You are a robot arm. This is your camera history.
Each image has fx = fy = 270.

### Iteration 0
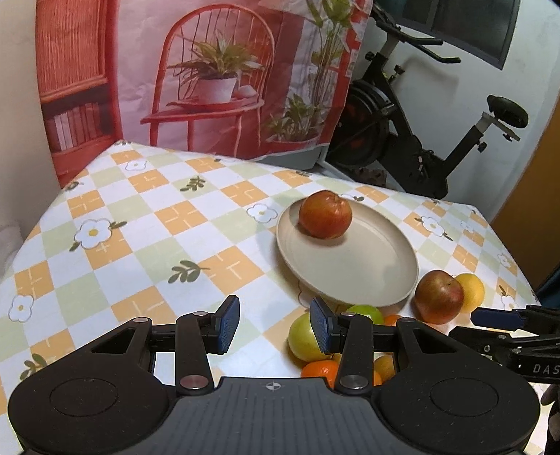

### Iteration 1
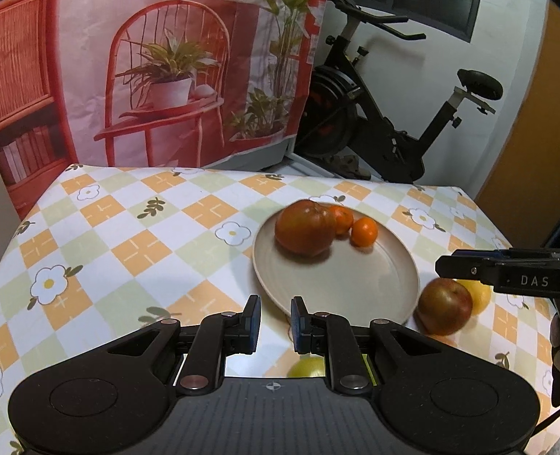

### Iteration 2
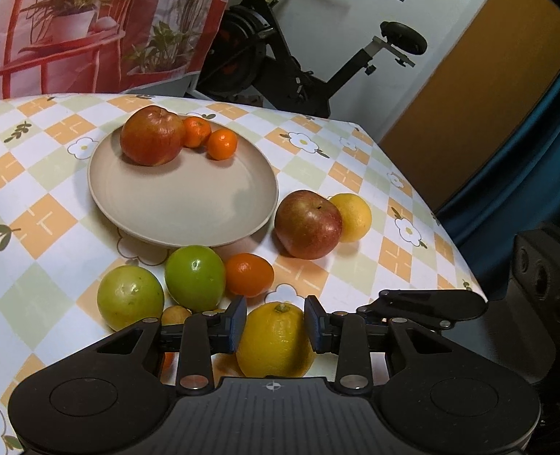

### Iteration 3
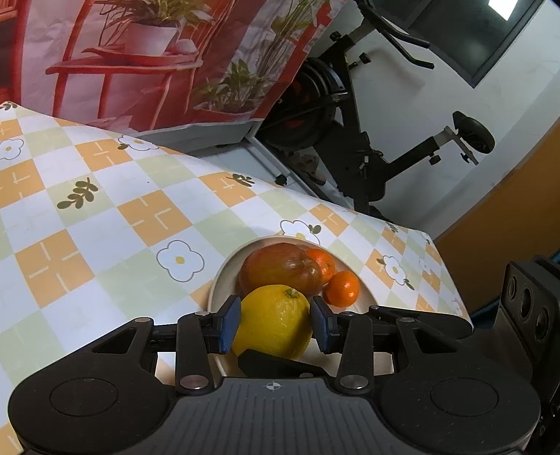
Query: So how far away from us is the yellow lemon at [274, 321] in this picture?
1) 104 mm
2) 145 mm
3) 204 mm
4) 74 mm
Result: 2) 145 mm
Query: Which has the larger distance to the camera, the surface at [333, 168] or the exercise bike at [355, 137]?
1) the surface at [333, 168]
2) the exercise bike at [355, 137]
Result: 1) the surface at [333, 168]
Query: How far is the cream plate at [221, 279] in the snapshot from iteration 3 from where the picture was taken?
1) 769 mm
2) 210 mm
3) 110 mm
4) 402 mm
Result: 2) 210 mm
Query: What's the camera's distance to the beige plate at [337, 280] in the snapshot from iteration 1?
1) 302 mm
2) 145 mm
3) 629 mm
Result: 1) 302 mm
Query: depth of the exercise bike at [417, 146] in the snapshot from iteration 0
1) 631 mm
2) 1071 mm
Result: 2) 1071 mm
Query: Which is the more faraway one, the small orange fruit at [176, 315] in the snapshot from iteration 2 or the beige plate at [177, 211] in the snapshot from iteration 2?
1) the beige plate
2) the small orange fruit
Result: 1) the beige plate
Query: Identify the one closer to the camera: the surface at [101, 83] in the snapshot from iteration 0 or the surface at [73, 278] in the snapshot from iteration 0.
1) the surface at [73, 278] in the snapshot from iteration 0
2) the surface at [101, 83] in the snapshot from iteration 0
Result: 1) the surface at [73, 278] in the snapshot from iteration 0
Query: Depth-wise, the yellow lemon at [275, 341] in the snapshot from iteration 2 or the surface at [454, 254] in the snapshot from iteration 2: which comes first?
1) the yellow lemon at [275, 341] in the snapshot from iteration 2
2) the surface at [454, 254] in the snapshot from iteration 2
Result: 1) the yellow lemon at [275, 341] in the snapshot from iteration 2
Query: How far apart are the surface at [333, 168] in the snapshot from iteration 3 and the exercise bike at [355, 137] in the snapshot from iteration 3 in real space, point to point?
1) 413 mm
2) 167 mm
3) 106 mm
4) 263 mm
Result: 4) 263 mm
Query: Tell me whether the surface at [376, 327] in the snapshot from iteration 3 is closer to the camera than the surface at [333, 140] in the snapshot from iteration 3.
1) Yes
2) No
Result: 1) Yes
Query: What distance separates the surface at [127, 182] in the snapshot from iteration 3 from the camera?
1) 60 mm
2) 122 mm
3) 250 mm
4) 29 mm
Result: 3) 250 mm
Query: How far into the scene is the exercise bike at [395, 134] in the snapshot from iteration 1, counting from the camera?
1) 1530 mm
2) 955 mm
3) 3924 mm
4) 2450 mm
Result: 2) 955 mm
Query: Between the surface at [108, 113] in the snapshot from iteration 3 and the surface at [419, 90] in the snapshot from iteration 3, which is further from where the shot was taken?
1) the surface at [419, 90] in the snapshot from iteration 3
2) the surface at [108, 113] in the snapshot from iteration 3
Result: 1) the surface at [419, 90] in the snapshot from iteration 3
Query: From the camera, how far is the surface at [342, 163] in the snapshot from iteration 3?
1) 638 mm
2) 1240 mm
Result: 2) 1240 mm
